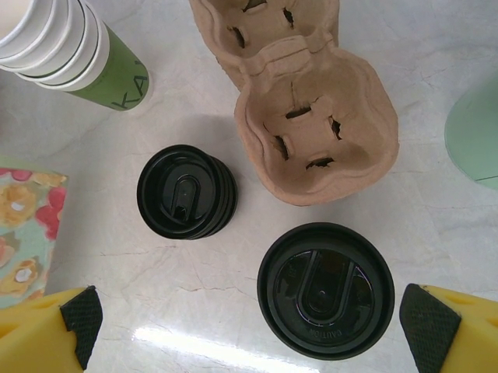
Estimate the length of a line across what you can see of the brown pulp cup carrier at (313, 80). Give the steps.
Physical size ≈ 9.9 cm
Edge pixels: (235, 111), (364, 60)
Size in the image = √((364 − 235)² + (111 − 60)²) = 139 px
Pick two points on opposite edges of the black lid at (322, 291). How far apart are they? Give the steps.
Physical size ≈ 8.7 cm
Edge pixels: (257, 291), (394, 291)
Size in the image = 394 − 257 = 137 px
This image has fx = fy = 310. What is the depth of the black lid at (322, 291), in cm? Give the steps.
Depth = focal length × physical size / size in the image = 310 × 8.7 / 137 = 19.7 cm
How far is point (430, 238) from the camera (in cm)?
28.6
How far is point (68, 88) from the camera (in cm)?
27.7
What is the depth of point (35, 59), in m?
0.234
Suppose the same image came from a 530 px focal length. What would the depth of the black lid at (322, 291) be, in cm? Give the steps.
Depth = focal length × physical size / size in the image = 530 × 8.7 / 137 = 33.7 cm
